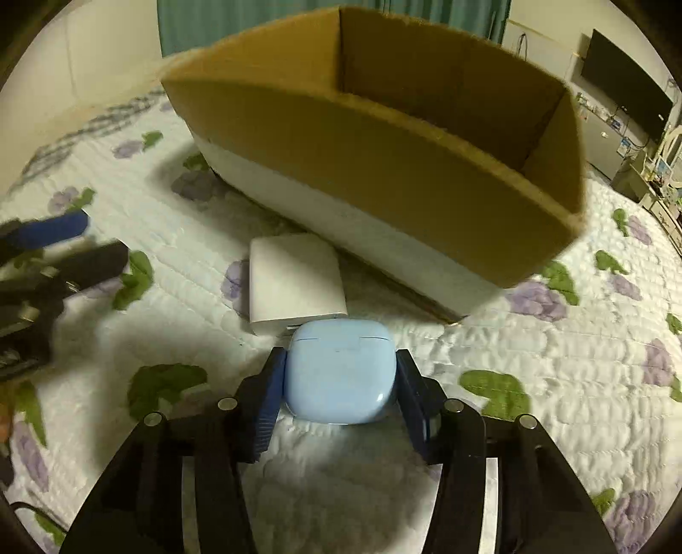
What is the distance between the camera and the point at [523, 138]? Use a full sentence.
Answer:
The range from the camera to the point at [523, 138] is 16.2 cm.
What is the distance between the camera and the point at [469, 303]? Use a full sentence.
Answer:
The range from the camera to the point at [469, 303] is 11.3 cm.
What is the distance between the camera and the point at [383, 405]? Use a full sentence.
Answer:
The range from the camera to the point at [383, 405] is 9.6 cm.
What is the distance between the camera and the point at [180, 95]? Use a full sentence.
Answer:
The range from the camera to the point at [180, 95] is 9.8 cm.
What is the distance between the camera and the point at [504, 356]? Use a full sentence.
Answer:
The range from the camera to the point at [504, 356] is 11.6 cm.
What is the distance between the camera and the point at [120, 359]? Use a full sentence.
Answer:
The range from the camera to the point at [120, 359] is 10.9 cm.
